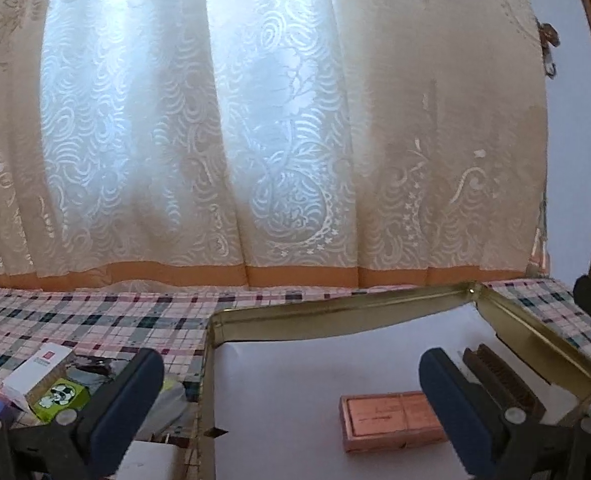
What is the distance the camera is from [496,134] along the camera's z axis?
12.91 inches

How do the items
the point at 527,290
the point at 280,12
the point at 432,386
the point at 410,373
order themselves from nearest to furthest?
the point at 432,386 → the point at 410,373 → the point at 280,12 → the point at 527,290

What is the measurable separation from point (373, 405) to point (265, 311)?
13.2 centimetres

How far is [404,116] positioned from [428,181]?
8.6 centimetres

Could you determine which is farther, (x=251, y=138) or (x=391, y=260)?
(x=391, y=260)

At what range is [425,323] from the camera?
295mm

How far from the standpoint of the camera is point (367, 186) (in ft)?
1.223

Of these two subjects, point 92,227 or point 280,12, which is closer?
point 280,12

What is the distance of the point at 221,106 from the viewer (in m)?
0.332

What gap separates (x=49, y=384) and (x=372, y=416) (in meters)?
0.262

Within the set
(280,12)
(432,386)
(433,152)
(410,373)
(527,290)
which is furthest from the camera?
(527,290)

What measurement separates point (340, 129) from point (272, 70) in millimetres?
103

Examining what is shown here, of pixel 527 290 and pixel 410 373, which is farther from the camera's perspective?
pixel 527 290

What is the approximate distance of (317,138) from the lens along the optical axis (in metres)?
0.332

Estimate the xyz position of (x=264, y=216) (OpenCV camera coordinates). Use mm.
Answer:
(-37, -29, 374)

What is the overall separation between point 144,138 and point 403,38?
0.345 metres

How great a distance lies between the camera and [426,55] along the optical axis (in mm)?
302

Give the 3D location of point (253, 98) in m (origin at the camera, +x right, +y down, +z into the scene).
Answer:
(-0.047, -0.163, 0.325)

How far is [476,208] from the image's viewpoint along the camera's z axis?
364 mm

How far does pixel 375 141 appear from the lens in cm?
35.4

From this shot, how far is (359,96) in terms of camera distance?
341mm

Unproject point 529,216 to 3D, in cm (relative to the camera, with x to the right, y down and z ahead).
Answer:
(36.2, -4.5, 37.3)

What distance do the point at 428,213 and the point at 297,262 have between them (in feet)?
0.596
